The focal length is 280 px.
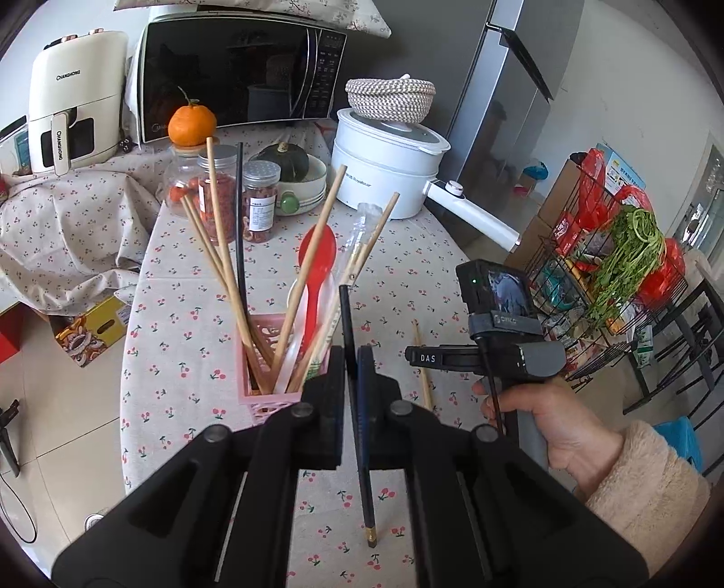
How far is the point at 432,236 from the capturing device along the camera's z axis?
1.838 feet

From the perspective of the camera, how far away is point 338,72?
53.6 centimetres

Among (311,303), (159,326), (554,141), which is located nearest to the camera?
(311,303)

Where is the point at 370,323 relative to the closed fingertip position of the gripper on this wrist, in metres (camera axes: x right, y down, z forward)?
(0.028, 0.017, 0.239)

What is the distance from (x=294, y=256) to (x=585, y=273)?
54.5cm

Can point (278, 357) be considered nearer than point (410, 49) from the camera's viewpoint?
Yes

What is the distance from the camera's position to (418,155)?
438mm

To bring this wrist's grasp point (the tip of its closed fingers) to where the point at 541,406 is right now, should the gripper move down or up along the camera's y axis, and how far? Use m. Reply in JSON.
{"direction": "down", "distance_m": 0.059}

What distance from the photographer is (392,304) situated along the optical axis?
0.404 m

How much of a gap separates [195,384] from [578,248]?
2.180ft

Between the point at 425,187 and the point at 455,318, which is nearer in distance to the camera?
the point at 455,318

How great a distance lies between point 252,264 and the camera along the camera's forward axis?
0.390 m

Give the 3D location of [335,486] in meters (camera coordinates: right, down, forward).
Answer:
(-0.013, 0.192, 0.215)

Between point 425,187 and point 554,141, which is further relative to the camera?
point 554,141

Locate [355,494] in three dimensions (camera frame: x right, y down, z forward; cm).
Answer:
(0.6, 20.1, 21.1)

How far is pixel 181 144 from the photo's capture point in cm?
34.7

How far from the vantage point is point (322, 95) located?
1.832 feet

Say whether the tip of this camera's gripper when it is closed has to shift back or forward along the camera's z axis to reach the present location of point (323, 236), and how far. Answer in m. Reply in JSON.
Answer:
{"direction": "forward", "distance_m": 0.050}

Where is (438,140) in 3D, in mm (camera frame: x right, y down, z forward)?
(180, -292, 493)

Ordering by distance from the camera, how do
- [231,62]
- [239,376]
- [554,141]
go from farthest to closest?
[554,141] → [231,62] → [239,376]

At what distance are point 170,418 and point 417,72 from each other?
852 millimetres

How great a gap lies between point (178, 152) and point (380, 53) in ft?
2.070

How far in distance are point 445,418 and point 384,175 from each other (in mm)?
401

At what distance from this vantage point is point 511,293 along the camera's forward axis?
224mm

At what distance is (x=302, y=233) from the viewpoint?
0.466 metres

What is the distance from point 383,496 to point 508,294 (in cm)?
22.7

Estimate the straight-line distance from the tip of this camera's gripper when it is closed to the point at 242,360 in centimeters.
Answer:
9.9
